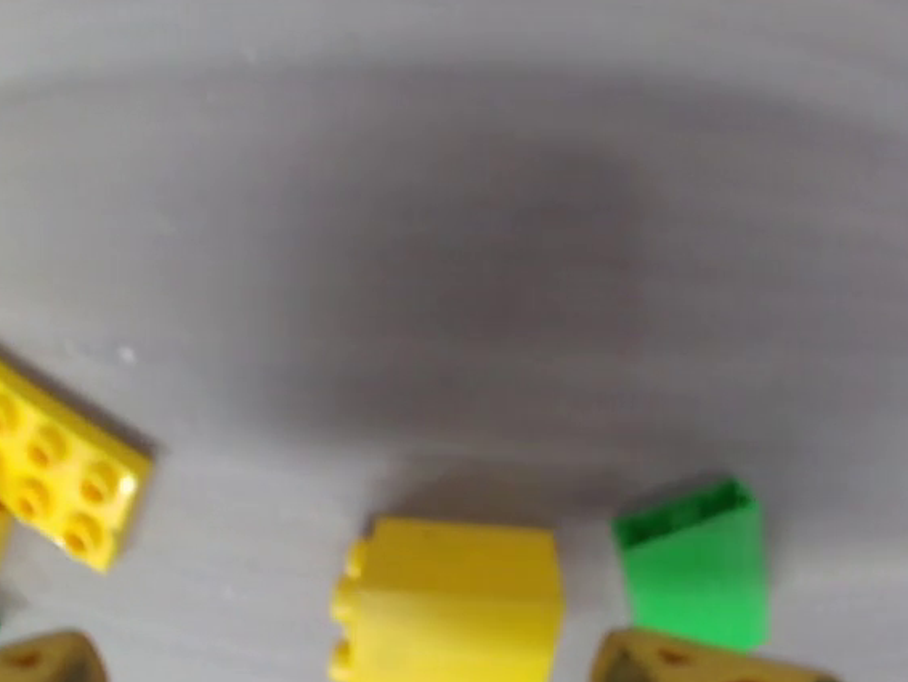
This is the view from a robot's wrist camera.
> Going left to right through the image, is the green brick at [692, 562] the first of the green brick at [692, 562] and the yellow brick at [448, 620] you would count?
no
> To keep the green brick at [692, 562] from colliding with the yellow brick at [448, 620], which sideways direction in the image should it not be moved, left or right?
left
